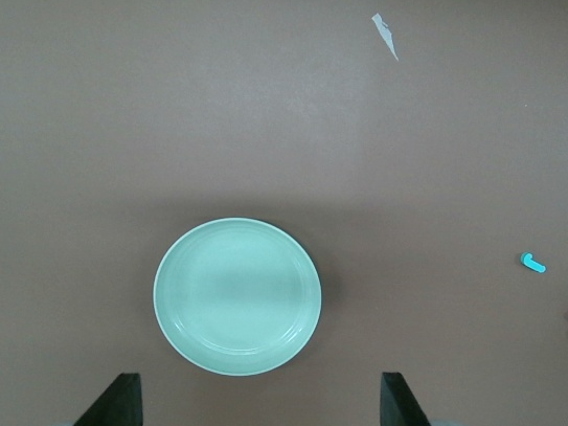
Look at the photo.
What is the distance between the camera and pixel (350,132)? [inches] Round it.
19
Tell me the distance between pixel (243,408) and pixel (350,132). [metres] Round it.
0.38
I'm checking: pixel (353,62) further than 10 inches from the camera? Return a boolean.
true
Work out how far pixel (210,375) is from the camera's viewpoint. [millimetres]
521
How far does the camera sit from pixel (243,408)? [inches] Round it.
21
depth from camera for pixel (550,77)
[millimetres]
462
